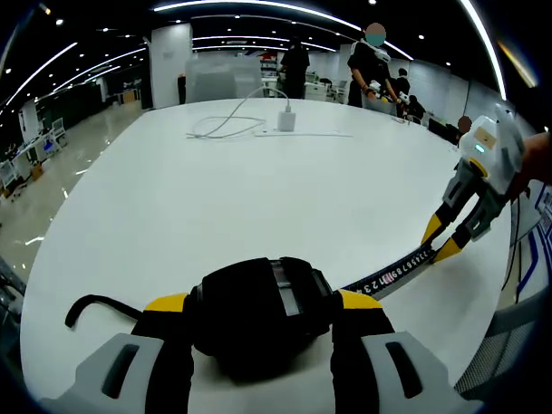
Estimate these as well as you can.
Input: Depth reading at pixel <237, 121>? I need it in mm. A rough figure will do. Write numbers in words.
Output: Five hundred twenty-five millimetres.
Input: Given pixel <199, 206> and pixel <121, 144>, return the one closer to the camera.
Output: Pixel <199, 206>.
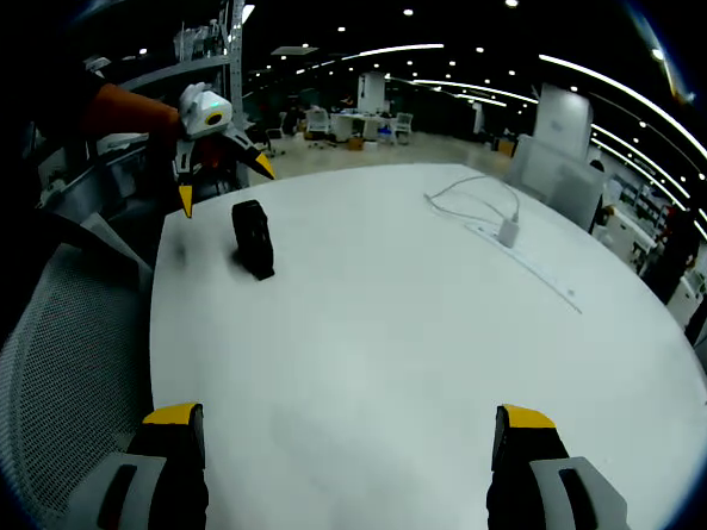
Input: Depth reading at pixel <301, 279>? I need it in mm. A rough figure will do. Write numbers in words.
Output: Three hundred twenty-seven millimetres.
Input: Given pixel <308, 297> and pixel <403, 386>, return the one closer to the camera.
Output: Pixel <403, 386>.
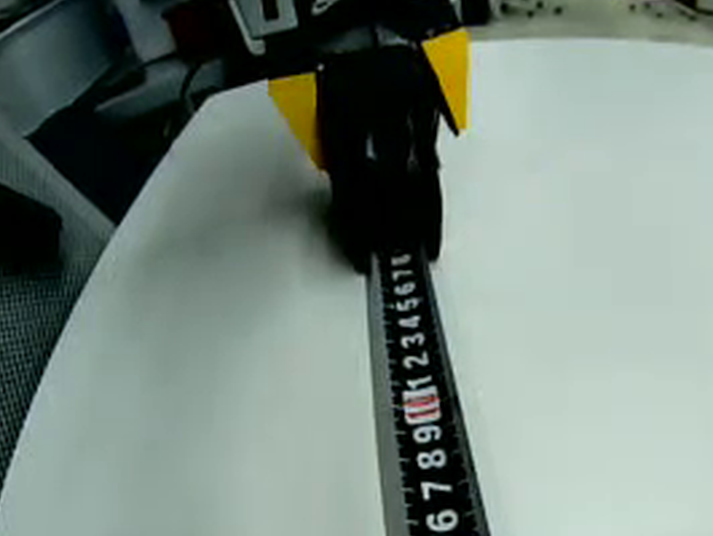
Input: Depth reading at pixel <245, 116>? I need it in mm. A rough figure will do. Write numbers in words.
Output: Four hundred seventy-six millimetres.
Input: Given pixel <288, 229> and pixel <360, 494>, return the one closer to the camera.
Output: Pixel <360, 494>.
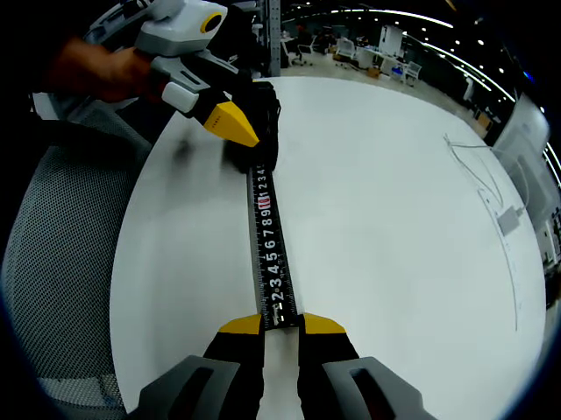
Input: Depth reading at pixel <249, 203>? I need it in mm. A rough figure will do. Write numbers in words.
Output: One hundred sixty-six millimetres.
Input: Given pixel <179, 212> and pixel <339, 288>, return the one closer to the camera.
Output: Pixel <339, 288>.
